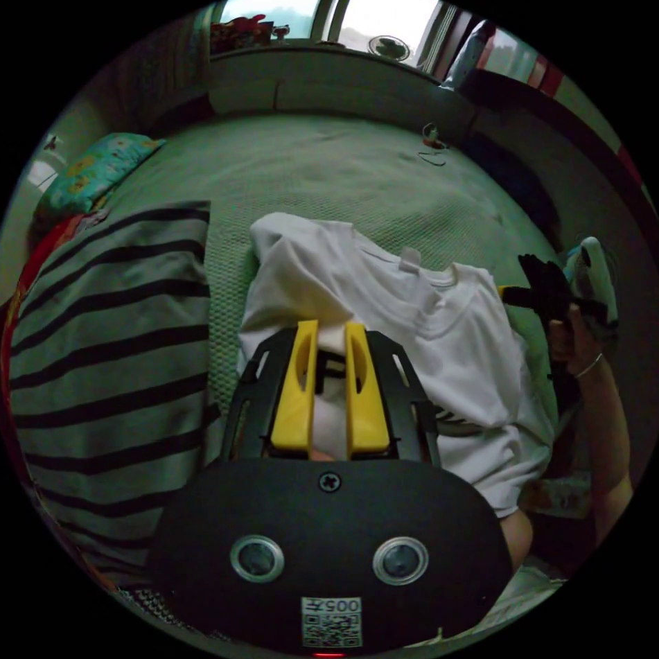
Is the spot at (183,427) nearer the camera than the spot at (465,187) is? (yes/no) Yes.
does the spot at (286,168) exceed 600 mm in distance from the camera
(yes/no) No.
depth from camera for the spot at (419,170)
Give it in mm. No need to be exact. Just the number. 449
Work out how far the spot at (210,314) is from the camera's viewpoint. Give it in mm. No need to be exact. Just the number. 197
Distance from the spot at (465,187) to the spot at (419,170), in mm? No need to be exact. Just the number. 189
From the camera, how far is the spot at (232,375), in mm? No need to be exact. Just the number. 181
